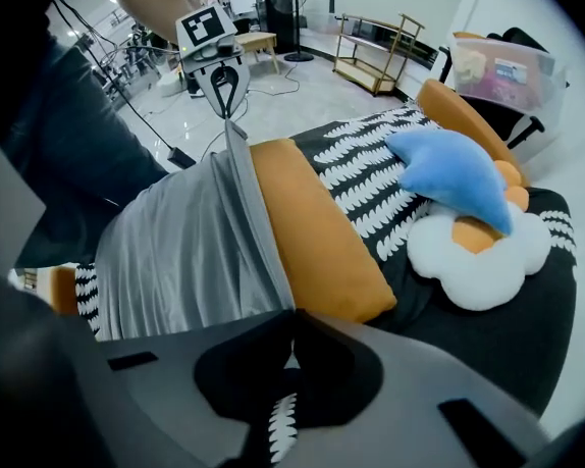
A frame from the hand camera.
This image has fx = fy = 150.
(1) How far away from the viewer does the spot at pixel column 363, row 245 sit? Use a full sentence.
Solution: Seen from the camera, the spot at pixel column 363, row 245 lies at a depth of 8.8 inches.
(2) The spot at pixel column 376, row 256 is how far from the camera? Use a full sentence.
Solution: The estimated depth of the spot at pixel column 376, row 256 from the camera is 11.3 inches.
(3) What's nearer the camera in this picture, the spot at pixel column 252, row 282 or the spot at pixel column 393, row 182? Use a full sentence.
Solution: For the spot at pixel column 252, row 282 versus the spot at pixel column 393, row 182, closer to the camera is the spot at pixel column 252, row 282.
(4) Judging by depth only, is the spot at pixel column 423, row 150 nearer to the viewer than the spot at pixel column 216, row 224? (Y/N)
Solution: N
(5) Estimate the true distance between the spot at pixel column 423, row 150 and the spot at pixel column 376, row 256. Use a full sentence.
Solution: The Euclidean distance from the spot at pixel column 423, row 150 to the spot at pixel column 376, row 256 measures 10.0 inches.
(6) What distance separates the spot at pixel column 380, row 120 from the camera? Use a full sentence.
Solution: From the viewpoint of this photo, the spot at pixel column 380, row 120 is 15.9 inches away.
